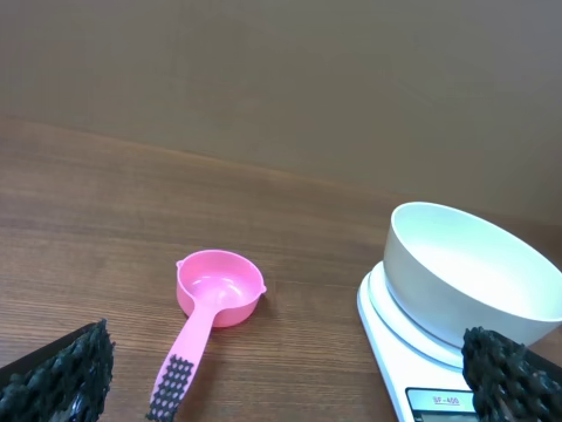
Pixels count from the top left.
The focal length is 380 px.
The distance separating the white scale at pixel x=401, y=359 and pixel x=29, y=329 is roughly 28.3 cm.
The white bowl at pixel x=473, y=281 sits 39.1 cm from the camera.
The actual distance between the white bowl at pixel x=473, y=281 and the pink scoop at pixel x=210, y=307 is close to 27.6 cm.
The plain brown wall at pixel x=296, y=81 has a depth from the camera of 56.3 cm.
